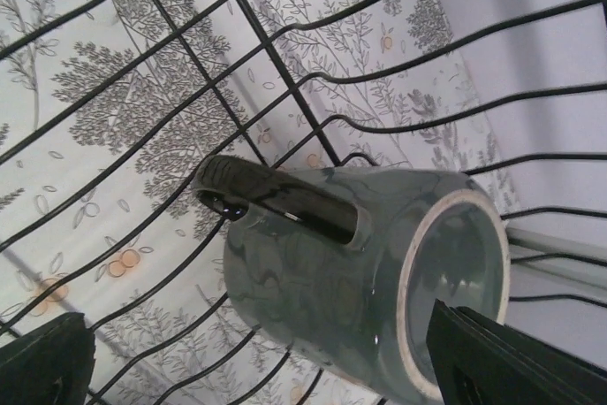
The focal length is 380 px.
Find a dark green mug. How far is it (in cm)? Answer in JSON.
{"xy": [360, 241], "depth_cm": 11.5}
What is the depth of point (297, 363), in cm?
25.5
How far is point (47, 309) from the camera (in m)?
0.179
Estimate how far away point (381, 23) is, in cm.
24.6
